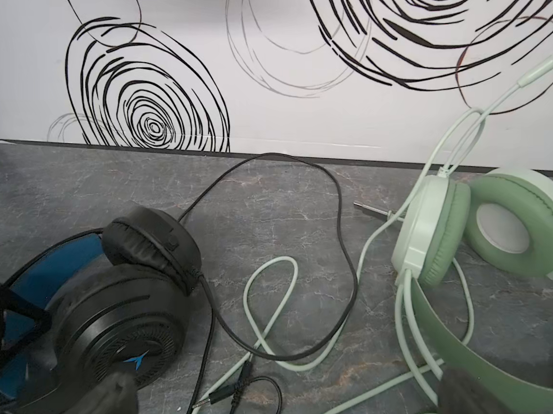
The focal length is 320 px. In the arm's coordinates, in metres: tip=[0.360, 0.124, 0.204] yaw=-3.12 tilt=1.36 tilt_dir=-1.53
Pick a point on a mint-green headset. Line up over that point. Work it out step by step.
Mint-green headset: at (510, 224)
Going straight down, the gripper lands: below the image
Gap right in the image: about 0.206 m
Gap up in the image: about 0.181 m
Image right, in the arm's axes = (cos(yaw), sin(yaw)) = (cos(-3.12), sin(-3.12)) = (-1.000, -0.022)
Image up, in the arm's axes = (-sin(yaw), cos(yaw)) = (0.022, -1.000)
Move = gap right * image right + gap up * image up = 0.206 * (-1.000, -0.022) + 0.181 * (0.022, -1.000) = (-0.202, -0.186) m
Goal = tip + move = (0.360, 0.124) + (-0.202, -0.186) = (0.158, -0.062) m
Distance to move = sqrt((-0.202)^2 + (-0.186)^2) = 0.275 m
Lined up already (within 0.02 m)? 0.275 >= 0.02, so no
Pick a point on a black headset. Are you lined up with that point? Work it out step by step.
Black headset: at (123, 315)
Going straight down, the gripper lands: below the image
Gap right in the image: about -0.126 m
Gap up in the image: about 0.095 m
Image right, in the arm's axes = (cos(yaw), sin(yaw)) = (cos(-3.12), sin(-3.12)) = (-1.000, -0.022)
Image up, in the arm's axes = (-sin(yaw), cos(yaw)) = (0.022, -1.000)
Move = gap right * image right + gap up * image up = -0.126 * (-1.000, -0.022) + 0.095 * (0.022, -1.000) = (0.128, -0.092) m
Goal = tip + move = (0.360, 0.124) + (0.128, -0.092) = (0.488, 0.032) m
Distance to move = sqrt(0.128^2 + (-0.092)^2) = 0.158 m
Lined up (within 0.02 m)? 0.158 >= 0.02, so no
